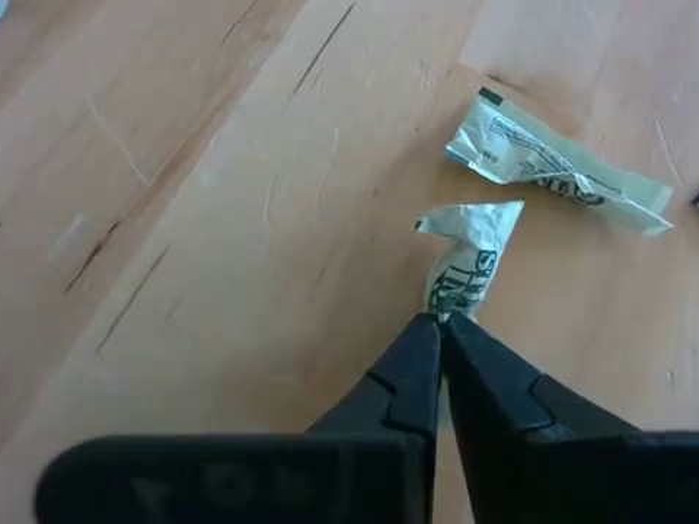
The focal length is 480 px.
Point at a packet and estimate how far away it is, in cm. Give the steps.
Position in the image: (465, 262)
Opposite edges: (468, 204), (480, 303)
Span in pixels = √((480 − 468)² + (303 − 204)²) = 100 px
Real span ≈ 2.3 cm
Depth = focal length × real span / span in pixels = 480 × 2.3 / 100 = 11.0 cm
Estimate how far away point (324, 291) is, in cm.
11.2
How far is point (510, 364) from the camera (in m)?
0.081
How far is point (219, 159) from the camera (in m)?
0.117
